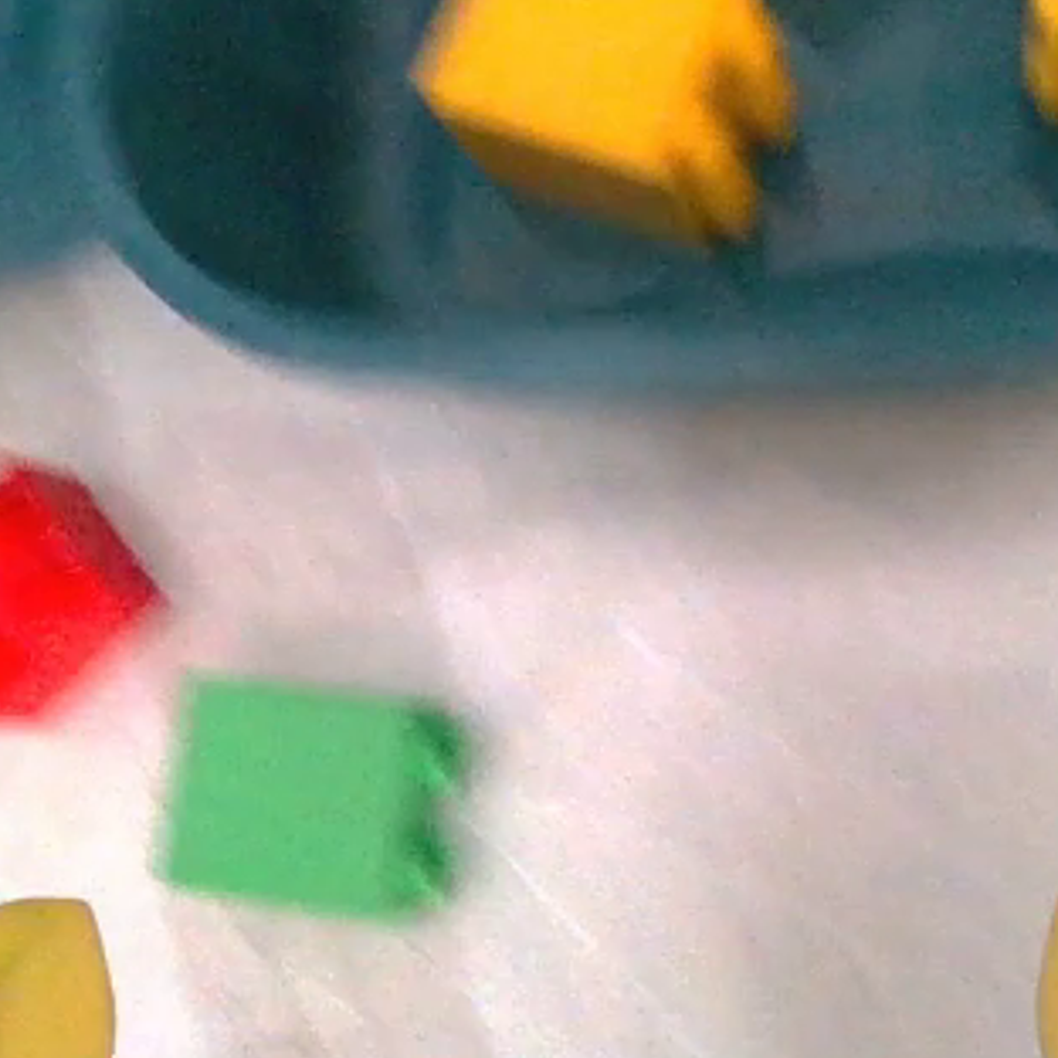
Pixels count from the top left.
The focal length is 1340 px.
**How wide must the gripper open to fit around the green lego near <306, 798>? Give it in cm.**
Around 4 cm across.

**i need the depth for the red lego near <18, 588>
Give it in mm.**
Looks like 208 mm.

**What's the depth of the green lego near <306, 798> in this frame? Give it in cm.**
19 cm or so.

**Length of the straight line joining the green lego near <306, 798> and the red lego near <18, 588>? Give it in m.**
roughly 0.06 m

